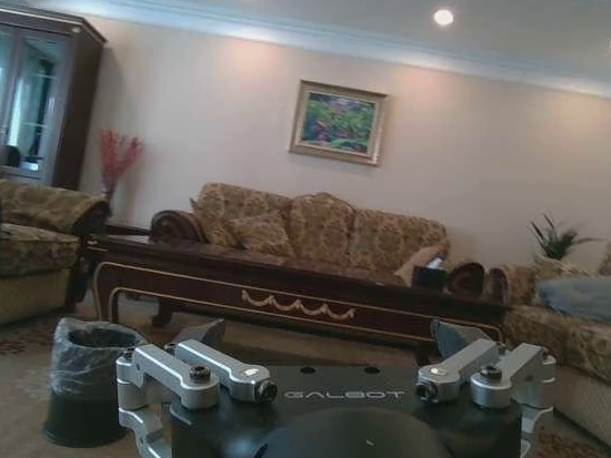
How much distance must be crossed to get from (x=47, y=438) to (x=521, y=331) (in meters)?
2.140

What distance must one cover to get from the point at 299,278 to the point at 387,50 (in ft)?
9.512

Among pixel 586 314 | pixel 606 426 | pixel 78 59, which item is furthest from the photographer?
pixel 78 59

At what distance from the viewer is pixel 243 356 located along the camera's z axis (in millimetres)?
2162

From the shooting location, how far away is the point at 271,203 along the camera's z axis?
3.578m

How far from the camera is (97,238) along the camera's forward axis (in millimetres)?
1723

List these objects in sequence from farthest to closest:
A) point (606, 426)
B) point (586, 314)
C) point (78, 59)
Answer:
1. point (78, 59)
2. point (586, 314)
3. point (606, 426)

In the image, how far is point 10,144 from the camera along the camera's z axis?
3513 millimetres

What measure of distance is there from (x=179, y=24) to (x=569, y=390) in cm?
398.4

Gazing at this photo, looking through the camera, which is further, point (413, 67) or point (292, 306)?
point (413, 67)

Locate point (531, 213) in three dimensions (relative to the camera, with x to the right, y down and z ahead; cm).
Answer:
(202.5, -14.0, 386.6)

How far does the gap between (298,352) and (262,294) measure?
0.819 m

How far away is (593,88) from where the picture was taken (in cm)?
388.0

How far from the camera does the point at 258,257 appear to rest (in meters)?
1.998

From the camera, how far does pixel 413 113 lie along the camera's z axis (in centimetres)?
388.6

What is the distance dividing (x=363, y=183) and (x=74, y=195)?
2.338 meters

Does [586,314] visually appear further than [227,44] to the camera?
No

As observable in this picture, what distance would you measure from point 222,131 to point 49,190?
1.742 m

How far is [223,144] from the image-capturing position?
3887 millimetres

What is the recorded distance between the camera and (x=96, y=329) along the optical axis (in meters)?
1.325

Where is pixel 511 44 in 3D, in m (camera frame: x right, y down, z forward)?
(1.742, -1.561, 3.636)

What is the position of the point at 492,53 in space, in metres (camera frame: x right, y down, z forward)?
(1.661, -1.560, 3.822)
